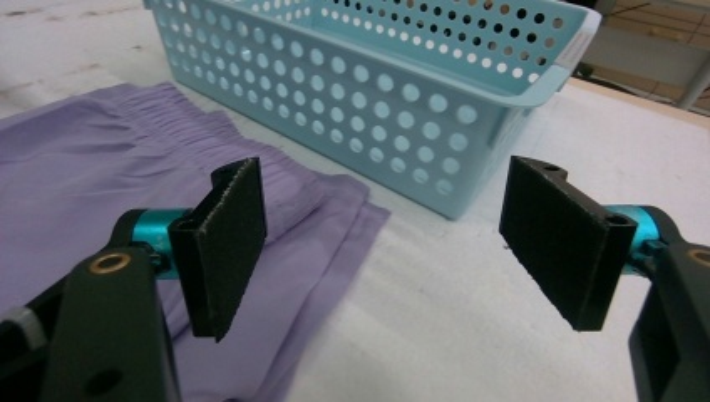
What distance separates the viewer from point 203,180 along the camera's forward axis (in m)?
0.176

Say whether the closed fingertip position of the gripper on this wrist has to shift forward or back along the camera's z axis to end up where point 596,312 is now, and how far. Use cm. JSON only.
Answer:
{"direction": "back", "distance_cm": 3.4}

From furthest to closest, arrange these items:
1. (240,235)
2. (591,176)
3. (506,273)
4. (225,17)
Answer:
(591,176) → (225,17) → (506,273) → (240,235)

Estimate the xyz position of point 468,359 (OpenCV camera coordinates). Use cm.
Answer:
(4.8, 6.7, 15.3)

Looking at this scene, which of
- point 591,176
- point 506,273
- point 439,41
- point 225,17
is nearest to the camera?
point 506,273

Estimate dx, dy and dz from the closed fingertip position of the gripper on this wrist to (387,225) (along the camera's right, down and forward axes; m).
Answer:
(0.010, 0.008, 0.096)

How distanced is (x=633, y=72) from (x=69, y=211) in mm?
1868

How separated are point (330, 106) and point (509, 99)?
0.103m

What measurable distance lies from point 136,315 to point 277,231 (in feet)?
0.425

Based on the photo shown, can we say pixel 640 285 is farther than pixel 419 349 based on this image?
Yes

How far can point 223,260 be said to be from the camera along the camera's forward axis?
8.1cm

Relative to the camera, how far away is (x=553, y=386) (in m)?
0.148

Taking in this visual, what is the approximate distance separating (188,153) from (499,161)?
0.200 meters

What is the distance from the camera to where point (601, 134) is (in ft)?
1.010

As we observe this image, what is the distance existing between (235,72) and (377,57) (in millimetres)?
124

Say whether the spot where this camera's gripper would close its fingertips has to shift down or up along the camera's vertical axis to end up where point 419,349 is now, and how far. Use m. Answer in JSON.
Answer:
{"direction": "down", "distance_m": 0.057}

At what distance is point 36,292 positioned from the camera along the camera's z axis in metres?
0.146

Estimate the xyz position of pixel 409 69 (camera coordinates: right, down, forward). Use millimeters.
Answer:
(26, -62, 171)

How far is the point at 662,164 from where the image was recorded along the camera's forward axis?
0.282 meters

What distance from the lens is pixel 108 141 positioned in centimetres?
20.0

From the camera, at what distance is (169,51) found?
287mm

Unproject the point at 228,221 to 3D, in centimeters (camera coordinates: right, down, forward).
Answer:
(-2.9, 0.5, 8.5)

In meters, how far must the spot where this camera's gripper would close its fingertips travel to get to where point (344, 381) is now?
0.073

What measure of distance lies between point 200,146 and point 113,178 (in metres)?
0.045

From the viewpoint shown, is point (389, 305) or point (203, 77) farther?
point (203, 77)

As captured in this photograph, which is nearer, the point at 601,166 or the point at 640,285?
the point at 640,285

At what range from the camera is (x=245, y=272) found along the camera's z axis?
0.094m
